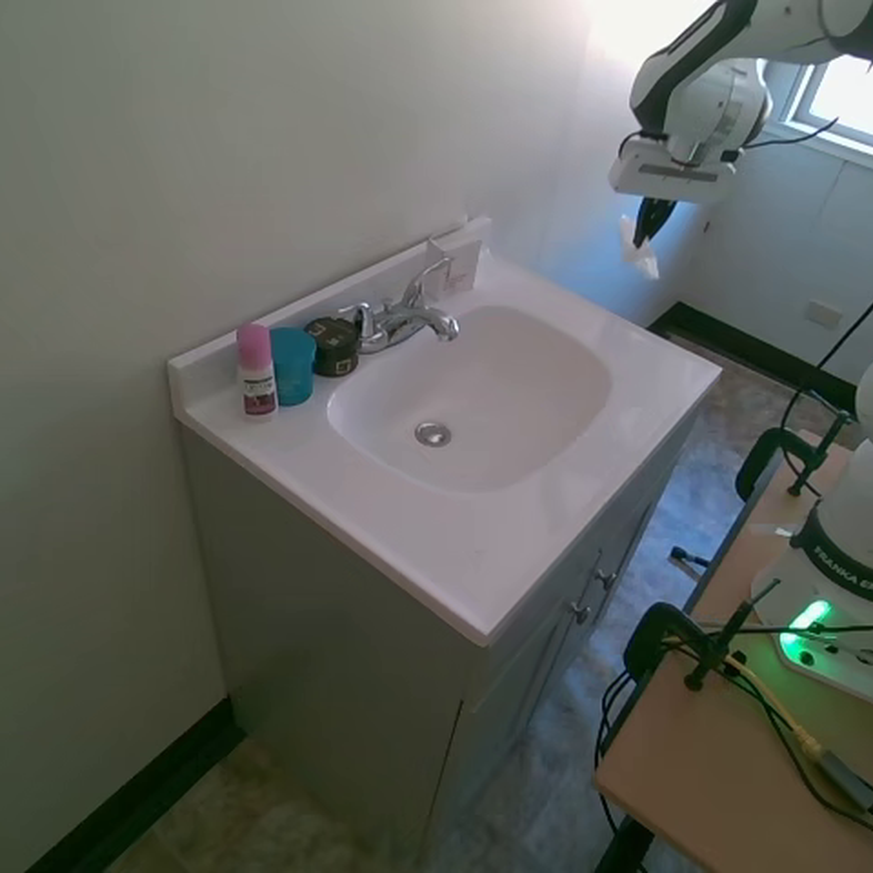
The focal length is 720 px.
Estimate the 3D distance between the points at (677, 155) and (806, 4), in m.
0.363
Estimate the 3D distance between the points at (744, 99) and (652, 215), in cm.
26.2
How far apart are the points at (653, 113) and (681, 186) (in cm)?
22.5
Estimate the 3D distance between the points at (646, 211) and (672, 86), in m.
0.286
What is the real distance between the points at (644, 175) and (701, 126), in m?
0.164
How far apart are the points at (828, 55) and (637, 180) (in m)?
0.369
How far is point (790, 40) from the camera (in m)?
0.755
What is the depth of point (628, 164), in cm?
108.7
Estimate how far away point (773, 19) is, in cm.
75.1
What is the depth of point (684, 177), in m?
1.124
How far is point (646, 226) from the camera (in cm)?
118.7
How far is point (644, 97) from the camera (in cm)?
93.3
